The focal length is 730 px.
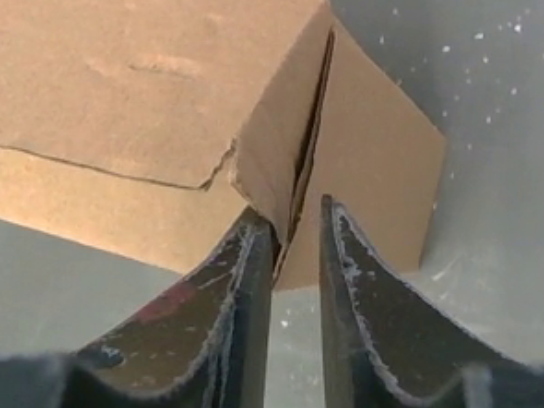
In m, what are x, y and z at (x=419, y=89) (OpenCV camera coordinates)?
(0.069, -0.053, 0.329)

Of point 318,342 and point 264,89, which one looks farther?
point 318,342

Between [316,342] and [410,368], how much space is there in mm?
275

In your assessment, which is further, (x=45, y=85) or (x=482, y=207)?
(x=482, y=207)

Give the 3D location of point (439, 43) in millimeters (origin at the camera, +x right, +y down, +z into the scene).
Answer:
(78, -74, 326)

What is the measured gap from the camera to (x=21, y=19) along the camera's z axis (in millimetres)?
174

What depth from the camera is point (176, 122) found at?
0.479ft

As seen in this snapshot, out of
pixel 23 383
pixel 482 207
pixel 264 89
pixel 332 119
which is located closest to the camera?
pixel 23 383

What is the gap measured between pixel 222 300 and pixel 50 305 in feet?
1.063

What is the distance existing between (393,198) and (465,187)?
0.076 m

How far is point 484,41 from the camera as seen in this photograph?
31.8 centimetres

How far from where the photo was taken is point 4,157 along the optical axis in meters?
0.170

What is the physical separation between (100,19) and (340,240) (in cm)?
8.4

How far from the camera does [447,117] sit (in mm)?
324

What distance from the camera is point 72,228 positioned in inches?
6.70

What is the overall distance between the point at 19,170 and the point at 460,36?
8.72 inches

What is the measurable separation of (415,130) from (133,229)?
0.454 ft

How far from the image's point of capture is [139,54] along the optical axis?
0.157 m

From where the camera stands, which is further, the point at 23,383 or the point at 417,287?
the point at 417,287

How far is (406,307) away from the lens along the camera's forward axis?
93 millimetres

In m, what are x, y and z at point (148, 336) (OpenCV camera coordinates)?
(-0.014, 0.015, 0.084)

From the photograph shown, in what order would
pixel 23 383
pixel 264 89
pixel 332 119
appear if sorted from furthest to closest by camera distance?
1. pixel 332 119
2. pixel 264 89
3. pixel 23 383

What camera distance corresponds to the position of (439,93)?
1.068 feet
